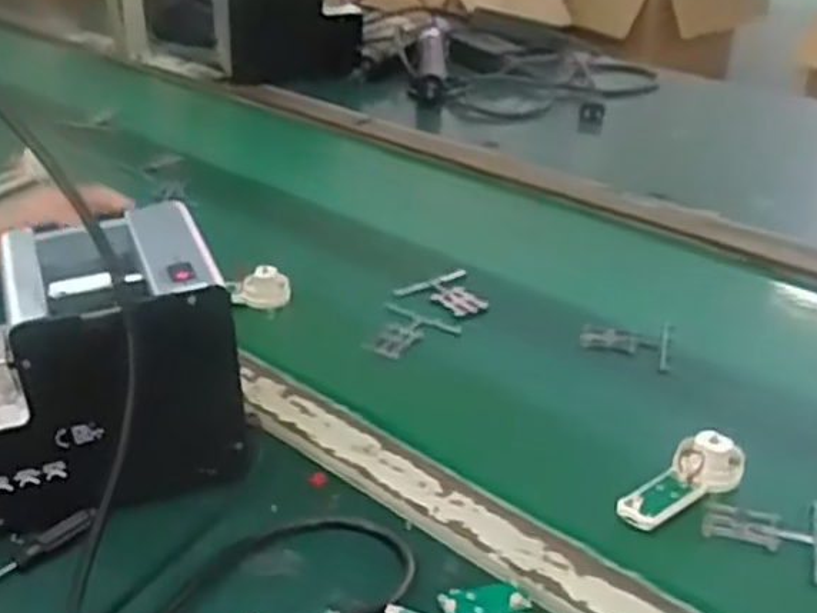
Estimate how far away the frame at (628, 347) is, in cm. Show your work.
Endpoints: (579, 343), (671, 345)
True size ≈ 7.1 cm
Apparent size = sqrt((671 - 579)^2 + (345 - 343)^2) = 92 px
Focal length ≈ 950 px
Depth = focal length * true size / apparent size = 950 * 7.1 / 92 = 73.3 cm
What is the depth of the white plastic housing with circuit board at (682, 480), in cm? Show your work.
Endpoints: (615, 511), (742, 448)
True size ≈ 8.6 cm
Apparent size = sqrt((742 - 615)^2 + (511 - 448)^2) = 142 px
Depth = focal length * true size / apparent size = 950 * 8.6 / 142 = 57.5 cm
